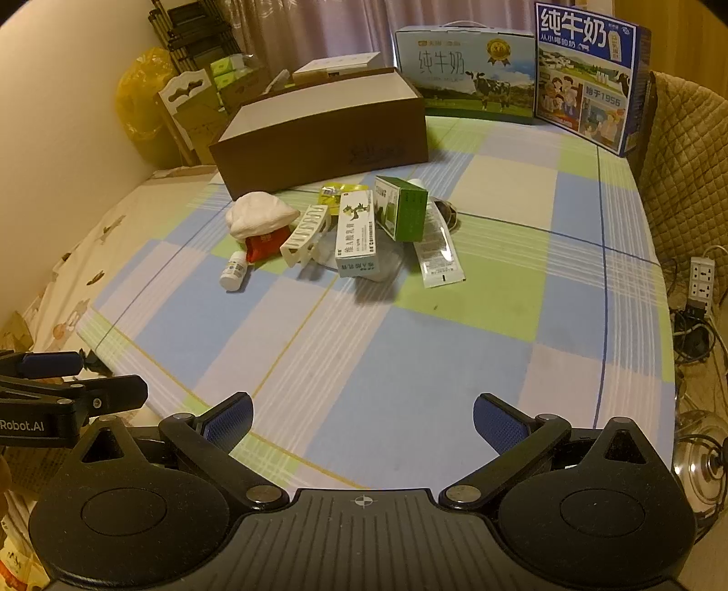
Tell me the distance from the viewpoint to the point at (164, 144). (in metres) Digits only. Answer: 1.385
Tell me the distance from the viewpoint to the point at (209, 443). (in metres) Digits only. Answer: 0.074
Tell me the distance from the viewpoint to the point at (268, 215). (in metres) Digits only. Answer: 0.397
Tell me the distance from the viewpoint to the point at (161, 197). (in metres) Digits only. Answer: 1.301
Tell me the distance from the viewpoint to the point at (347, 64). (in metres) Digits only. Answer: 0.593
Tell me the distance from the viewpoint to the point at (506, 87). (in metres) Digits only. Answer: 0.519
